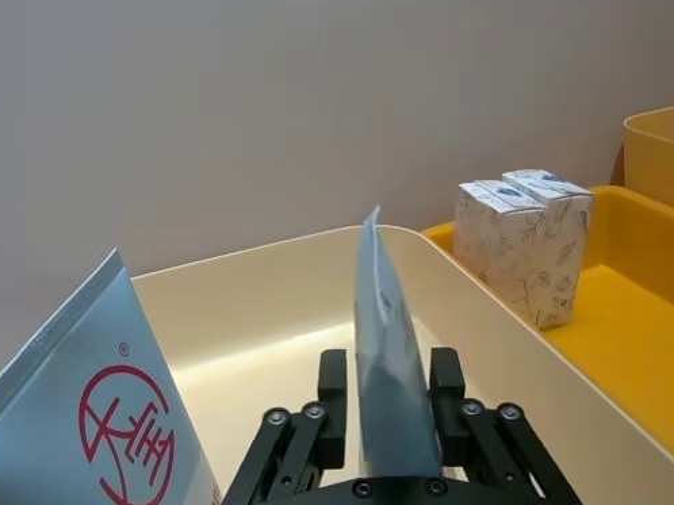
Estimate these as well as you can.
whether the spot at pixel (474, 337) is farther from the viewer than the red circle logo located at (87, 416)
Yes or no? Yes
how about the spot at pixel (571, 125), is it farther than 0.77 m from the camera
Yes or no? No
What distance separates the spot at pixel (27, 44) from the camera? Approximately 0.305 m
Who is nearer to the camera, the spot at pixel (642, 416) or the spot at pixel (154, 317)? The spot at pixel (642, 416)
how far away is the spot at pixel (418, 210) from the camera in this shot Approximately 0.407 m
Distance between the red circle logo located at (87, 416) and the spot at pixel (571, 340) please Approximately 0.320 m
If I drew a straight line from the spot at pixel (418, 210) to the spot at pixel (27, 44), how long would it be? Approximately 0.267 m
